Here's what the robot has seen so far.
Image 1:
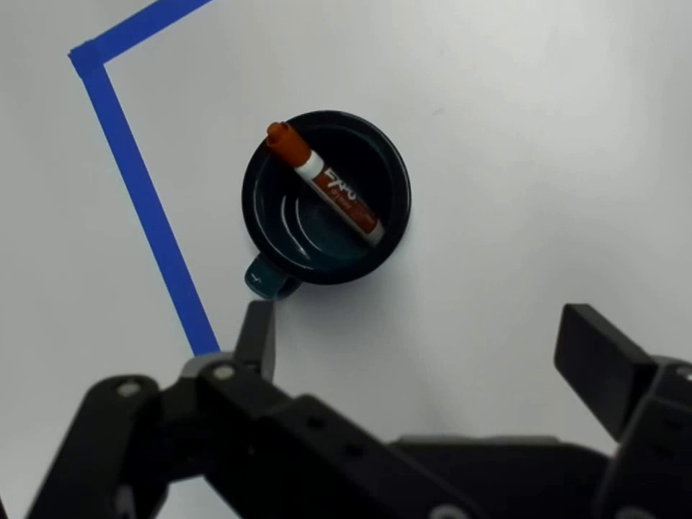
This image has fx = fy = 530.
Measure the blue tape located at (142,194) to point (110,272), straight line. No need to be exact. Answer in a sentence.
A string stretched from the blue tape located at (142,194) to point (110,272) would measure 74 mm.

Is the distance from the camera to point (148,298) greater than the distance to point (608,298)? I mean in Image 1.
Yes

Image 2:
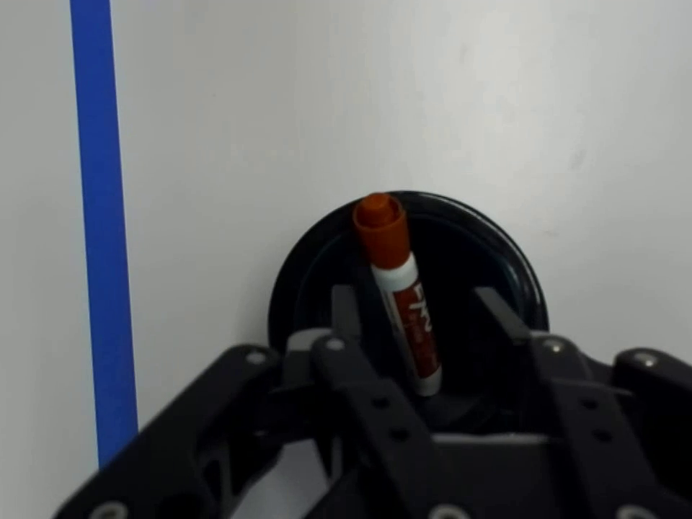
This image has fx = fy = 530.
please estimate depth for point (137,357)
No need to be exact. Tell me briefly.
Point (137,357) sits 289 mm from the camera.

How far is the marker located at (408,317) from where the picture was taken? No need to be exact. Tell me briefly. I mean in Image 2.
The marker located at (408,317) sits 214 mm from the camera.

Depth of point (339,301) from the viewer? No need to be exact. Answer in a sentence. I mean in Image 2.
From the look of it, point (339,301) is 153 mm from the camera.

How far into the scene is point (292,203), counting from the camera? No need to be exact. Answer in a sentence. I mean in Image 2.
From where the picture was taken, point (292,203) is about 293 mm away.

